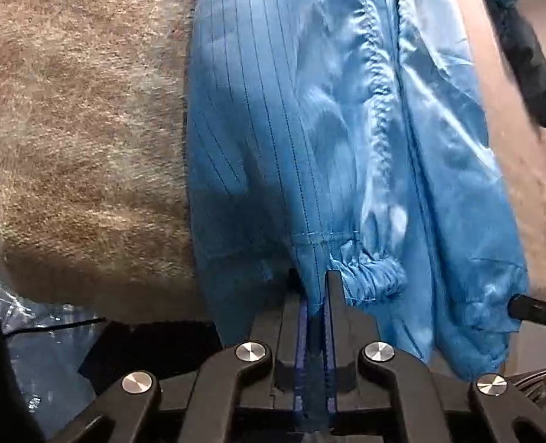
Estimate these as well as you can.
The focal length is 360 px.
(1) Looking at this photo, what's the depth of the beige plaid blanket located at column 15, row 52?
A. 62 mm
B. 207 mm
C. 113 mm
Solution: C. 113 mm
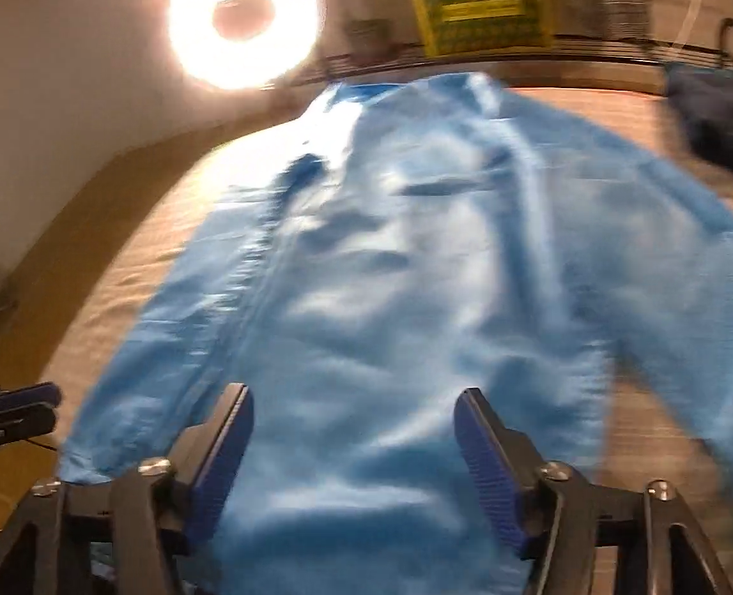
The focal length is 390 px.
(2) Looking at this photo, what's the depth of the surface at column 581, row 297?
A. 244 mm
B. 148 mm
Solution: A. 244 mm
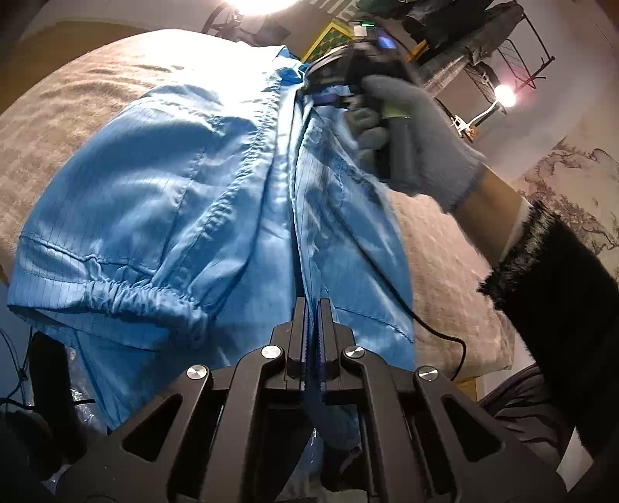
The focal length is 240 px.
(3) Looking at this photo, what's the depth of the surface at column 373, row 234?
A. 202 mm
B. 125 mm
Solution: A. 202 mm
